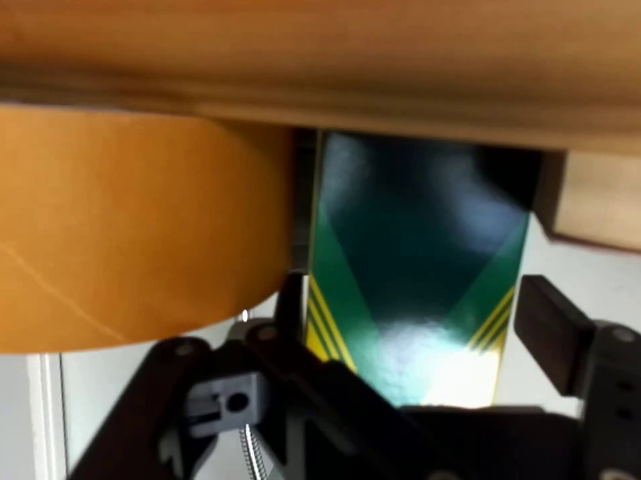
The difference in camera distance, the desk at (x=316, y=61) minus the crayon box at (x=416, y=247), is -2.1 inches.
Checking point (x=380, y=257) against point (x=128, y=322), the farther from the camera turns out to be point (x=380, y=257).
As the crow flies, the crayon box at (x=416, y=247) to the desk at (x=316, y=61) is 2.6 inches.
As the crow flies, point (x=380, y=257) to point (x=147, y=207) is 2.5 inches.
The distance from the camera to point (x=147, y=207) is 3.8 inches.
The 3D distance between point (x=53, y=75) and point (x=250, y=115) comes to 1.7 inches.
